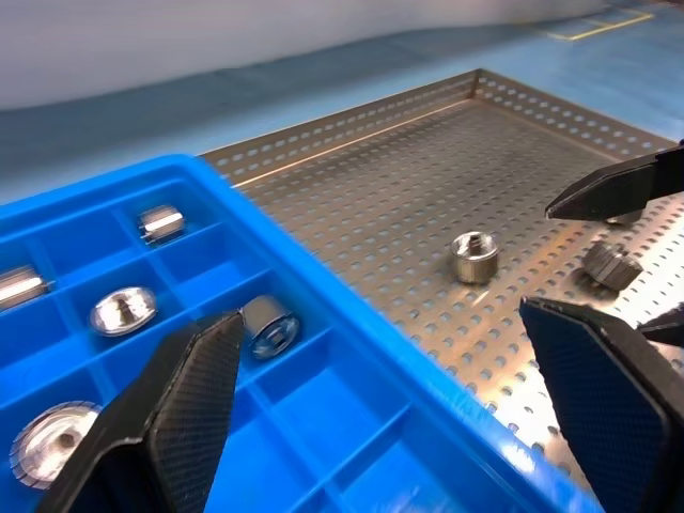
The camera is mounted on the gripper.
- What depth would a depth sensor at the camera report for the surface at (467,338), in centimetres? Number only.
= 26.7
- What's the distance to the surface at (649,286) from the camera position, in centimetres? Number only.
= 31.5
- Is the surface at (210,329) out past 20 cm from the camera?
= No.
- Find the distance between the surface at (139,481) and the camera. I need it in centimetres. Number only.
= 6.1
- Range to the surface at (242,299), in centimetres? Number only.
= 24.7
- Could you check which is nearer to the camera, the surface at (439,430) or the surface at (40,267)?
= surface at (439,430)
